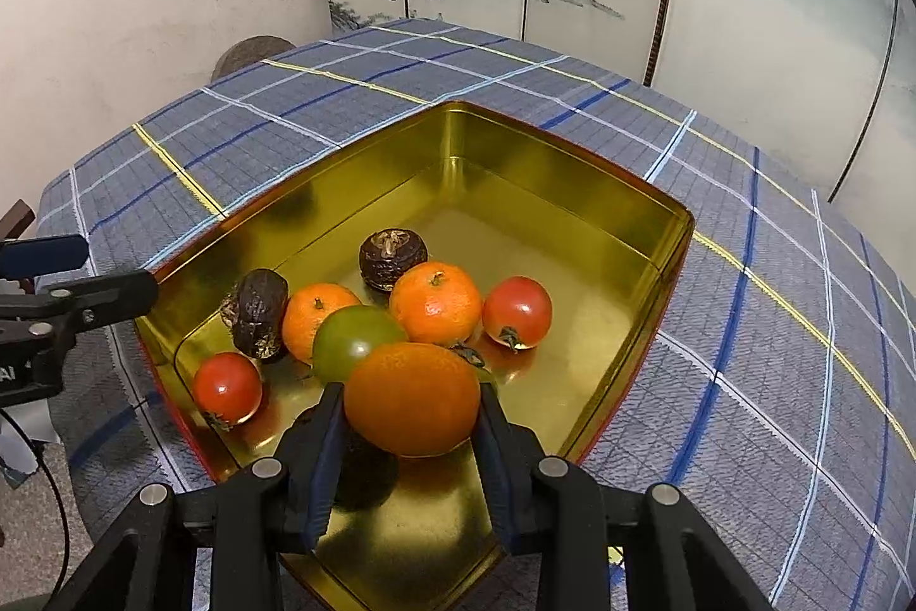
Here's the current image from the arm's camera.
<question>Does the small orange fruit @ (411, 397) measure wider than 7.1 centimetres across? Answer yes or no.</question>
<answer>no</answer>
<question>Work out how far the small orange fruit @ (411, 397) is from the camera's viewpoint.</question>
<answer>97 millimetres from the camera.</answer>
